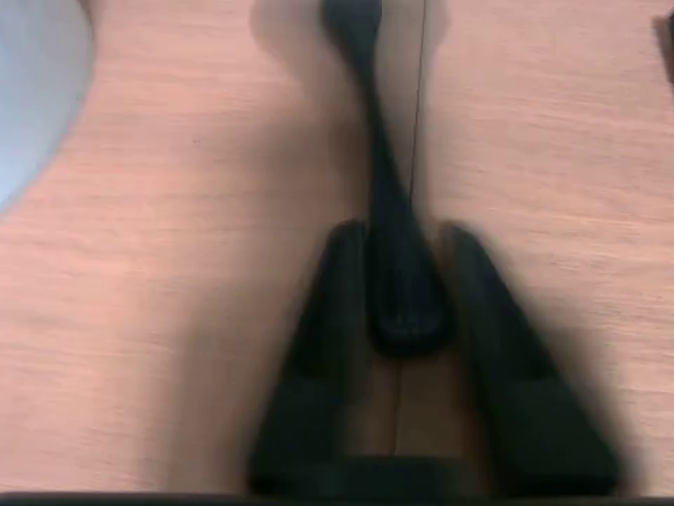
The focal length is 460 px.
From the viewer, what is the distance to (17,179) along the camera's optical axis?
0.474ft

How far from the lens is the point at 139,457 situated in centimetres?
11.2

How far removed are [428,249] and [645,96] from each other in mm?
92

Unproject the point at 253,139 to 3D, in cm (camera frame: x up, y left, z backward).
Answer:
(3.5, 2.6, -14.5)

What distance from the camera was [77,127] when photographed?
151 mm

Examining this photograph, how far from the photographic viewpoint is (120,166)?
0.473 ft

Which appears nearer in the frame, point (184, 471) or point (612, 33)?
point (184, 471)

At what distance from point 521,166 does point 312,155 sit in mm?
64

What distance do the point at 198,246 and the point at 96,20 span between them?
0.327ft

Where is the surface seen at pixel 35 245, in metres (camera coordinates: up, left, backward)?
(0.002, 0.085, -0.136)

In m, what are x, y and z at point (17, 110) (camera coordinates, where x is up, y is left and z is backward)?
(0.042, 0.094, -0.141)

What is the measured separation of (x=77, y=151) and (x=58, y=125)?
0.041 ft

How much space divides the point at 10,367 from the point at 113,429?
1.30 inches

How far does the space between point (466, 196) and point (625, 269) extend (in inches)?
1.92

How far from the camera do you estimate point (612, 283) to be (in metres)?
0.121

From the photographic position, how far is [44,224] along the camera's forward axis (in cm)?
13.8

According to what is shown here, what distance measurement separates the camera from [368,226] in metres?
0.129

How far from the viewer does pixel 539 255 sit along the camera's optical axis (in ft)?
0.412

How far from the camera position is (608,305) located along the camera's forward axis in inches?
4.68
